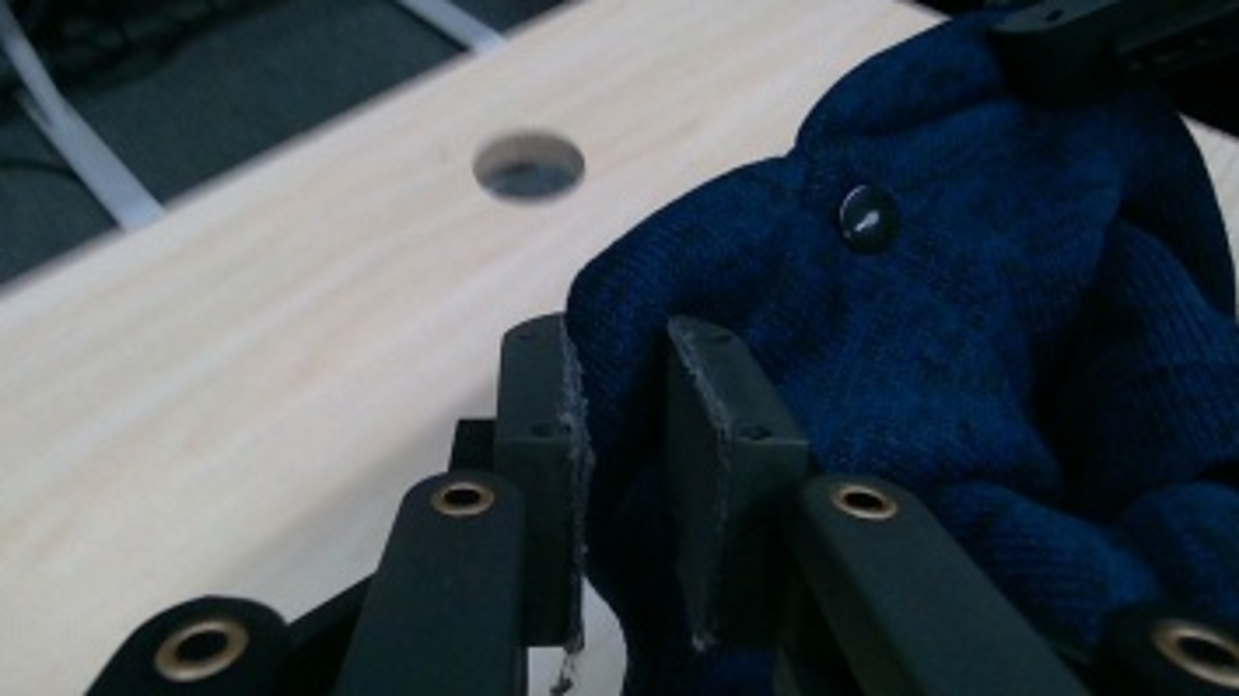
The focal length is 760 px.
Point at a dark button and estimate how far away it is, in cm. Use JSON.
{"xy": [866, 211], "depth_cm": 12.4}
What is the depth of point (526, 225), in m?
0.315
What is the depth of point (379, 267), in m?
0.300
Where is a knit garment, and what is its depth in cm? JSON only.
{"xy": [1016, 365], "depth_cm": 13.1}
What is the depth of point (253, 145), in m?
1.416
